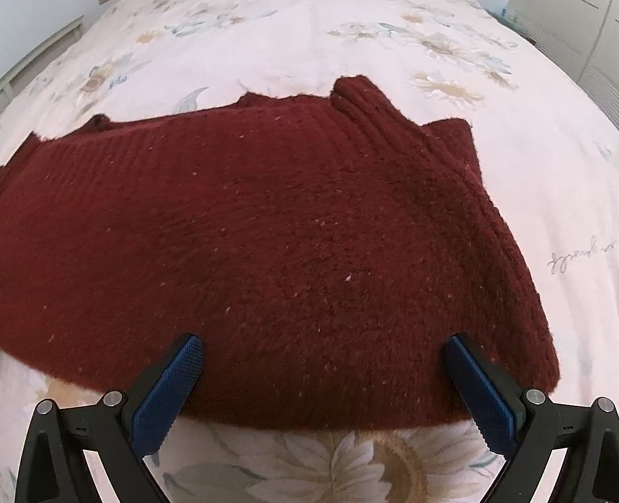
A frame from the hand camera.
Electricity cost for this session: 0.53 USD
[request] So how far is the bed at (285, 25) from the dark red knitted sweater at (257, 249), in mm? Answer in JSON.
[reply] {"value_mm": 425}
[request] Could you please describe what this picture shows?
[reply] A dark red, folded knitted item lies on a pale fabric with a floral print, with the two fingers of a gripper visible at the lower edge.
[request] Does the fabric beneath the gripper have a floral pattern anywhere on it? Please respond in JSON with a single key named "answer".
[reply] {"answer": "yes"}
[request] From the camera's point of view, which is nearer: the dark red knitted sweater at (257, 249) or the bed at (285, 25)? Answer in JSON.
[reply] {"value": "dark red knitted sweater"}
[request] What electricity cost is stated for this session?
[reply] 0.53 USD
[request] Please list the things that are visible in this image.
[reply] The image shows a dark red knitted textile, a pale floral fabric, and two gripper fingers with blue pads.
